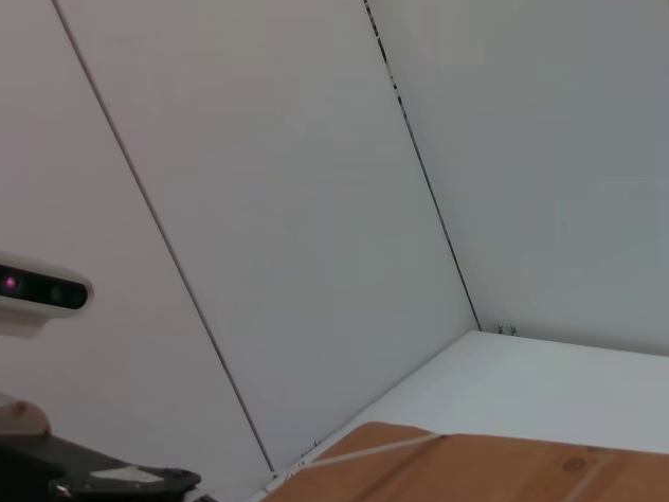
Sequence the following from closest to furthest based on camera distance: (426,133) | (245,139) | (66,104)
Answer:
(66,104) → (245,139) → (426,133)

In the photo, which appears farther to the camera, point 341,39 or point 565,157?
point 341,39

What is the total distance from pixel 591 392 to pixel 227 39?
639 mm

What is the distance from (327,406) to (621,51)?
0.60m

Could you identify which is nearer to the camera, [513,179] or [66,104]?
[66,104]

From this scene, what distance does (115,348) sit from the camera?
78.2 centimetres

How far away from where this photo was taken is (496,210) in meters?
0.94

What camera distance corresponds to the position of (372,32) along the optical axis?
97.5 cm

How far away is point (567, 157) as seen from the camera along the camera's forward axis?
78.9cm

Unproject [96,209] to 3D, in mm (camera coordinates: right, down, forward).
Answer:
(-281, -50, 767)

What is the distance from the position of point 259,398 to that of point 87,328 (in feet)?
0.82

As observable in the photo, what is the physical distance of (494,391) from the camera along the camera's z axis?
2.824 ft

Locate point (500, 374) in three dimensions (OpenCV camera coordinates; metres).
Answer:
(0.232, 0.173, 0.898)

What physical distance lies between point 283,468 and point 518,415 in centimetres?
33.5

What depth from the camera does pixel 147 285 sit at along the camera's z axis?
0.80 meters

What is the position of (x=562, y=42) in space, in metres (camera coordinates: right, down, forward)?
(0.258, -0.235, 0.729)

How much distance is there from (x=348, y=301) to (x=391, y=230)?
0.436ft

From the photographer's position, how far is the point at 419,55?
933 millimetres

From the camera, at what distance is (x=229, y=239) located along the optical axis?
85.9 cm

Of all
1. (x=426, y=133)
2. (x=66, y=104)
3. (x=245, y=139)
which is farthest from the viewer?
(x=426, y=133)

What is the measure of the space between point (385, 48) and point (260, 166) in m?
0.28

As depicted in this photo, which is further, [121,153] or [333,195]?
[333,195]

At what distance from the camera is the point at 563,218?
0.84m
